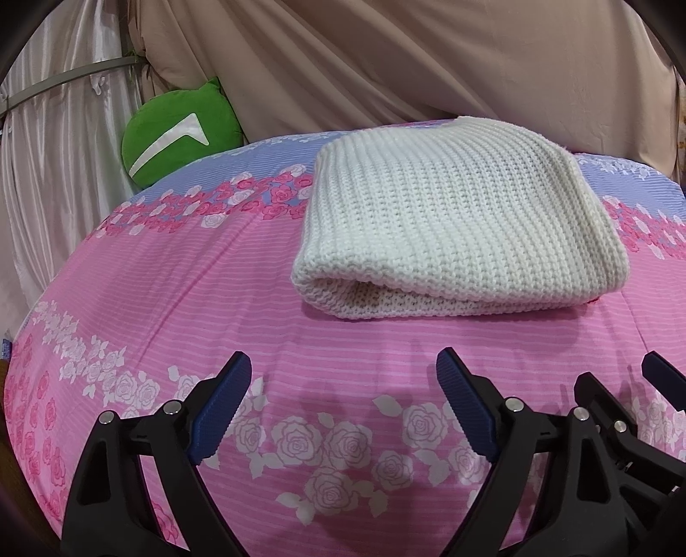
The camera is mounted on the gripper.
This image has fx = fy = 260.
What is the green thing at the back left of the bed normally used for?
It looks like a cushion, which is normally used for resting against or for decoration.

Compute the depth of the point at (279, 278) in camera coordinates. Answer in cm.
19.5

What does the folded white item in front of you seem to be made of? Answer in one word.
Yarn

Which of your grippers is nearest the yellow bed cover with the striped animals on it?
The bed cover is mainly pink with flowers.

